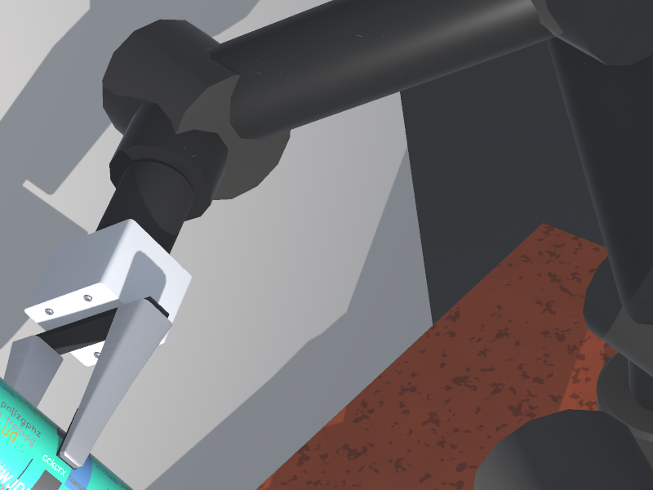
- depth at the point at <349, 77>: 96.9 cm
- the point at <586, 307> camera range: 116.1 cm
- range to the point at <584, 131>: 99.0 cm
- the point at <645, 417> depth: 117.0 cm
- range to the point at <651, 344>: 111.1 cm
- farther item, the point at <133, 77> vs the point at <108, 191>: the point at <108, 191>
- the point at <584, 131> to the point at <586, 307> dist: 20.8 cm
- measured distance the point at <349, 77> to the point at <108, 191>: 31.9 cm
